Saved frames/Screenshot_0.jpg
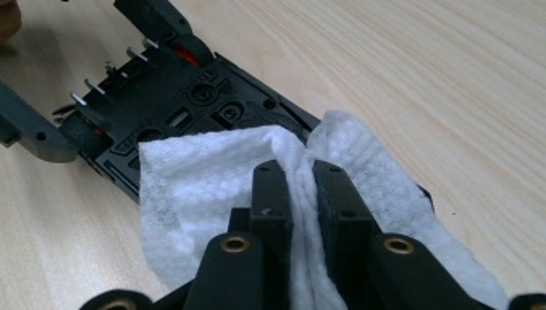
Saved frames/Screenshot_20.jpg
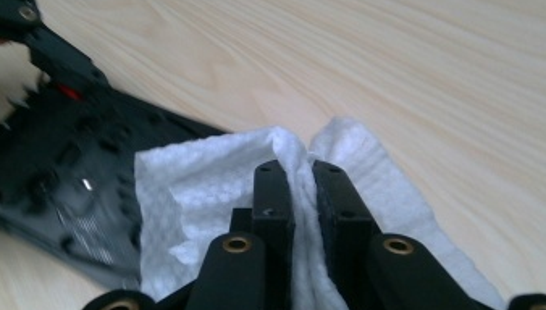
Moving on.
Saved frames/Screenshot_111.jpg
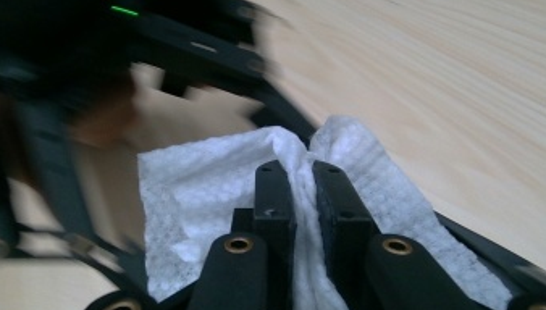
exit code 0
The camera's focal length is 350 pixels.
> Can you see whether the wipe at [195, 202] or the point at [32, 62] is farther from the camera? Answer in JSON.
{"result": "point at [32, 62]"}
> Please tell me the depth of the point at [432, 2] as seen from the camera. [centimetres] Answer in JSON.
{"result_cm": 27.4}
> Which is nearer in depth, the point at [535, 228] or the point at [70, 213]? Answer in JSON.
{"result": "point at [70, 213]"}
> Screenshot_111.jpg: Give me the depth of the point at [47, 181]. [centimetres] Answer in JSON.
{"result_cm": 10.0}
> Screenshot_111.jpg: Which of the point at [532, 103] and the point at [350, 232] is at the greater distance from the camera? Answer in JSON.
{"result": "point at [532, 103]"}
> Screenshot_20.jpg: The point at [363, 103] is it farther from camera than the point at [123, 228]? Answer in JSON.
{"result": true}
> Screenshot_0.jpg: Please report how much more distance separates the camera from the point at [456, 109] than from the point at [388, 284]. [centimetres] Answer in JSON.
{"result_cm": 12.0}
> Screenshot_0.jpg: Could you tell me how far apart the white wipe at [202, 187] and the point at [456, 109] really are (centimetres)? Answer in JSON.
{"result_cm": 14.4}
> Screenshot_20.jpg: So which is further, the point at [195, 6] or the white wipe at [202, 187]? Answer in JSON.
{"result": "point at [195, 6]"}
